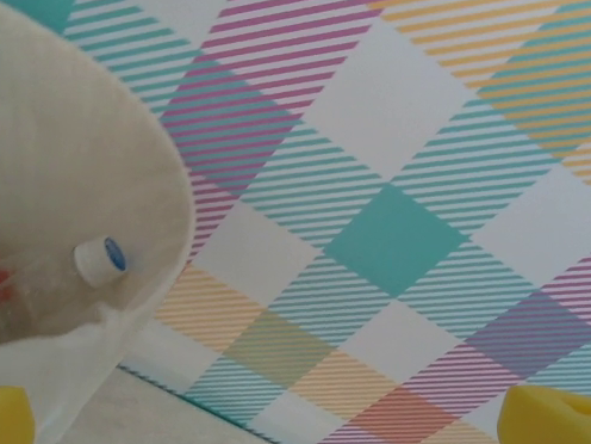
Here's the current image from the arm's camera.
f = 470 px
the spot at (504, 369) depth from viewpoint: 48.5 cm.
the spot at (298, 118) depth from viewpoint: 35.3 cm.
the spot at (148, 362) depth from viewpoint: 50.9 cm.
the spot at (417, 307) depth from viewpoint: 44.7 cm.
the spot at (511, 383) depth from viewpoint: 49.6 cm.
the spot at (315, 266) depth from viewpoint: 42.8 cm.
